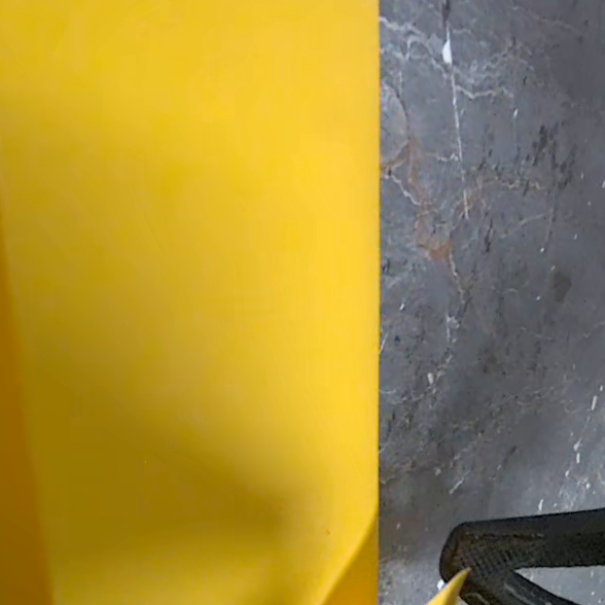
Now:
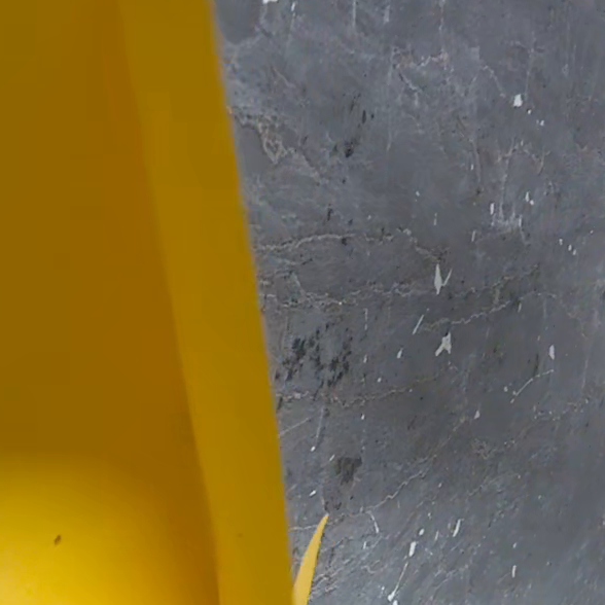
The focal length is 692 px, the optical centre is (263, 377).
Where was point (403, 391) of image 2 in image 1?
[603, 225]
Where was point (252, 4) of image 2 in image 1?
out of view
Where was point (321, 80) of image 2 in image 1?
out of view
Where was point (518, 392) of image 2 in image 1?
out of view
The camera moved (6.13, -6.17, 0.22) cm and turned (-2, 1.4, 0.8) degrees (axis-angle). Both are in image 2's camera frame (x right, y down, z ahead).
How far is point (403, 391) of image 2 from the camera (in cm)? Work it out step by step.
Match in image 1: (603, 225)
Lens distortion: small, but non-square pixels can throw off triangulation
Depth by eye ≈ 23.2 cm
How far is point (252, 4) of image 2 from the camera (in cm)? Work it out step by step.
Match in image 1: out of view, so can't triangulate
Depth by eye ≈ 15.1 cm
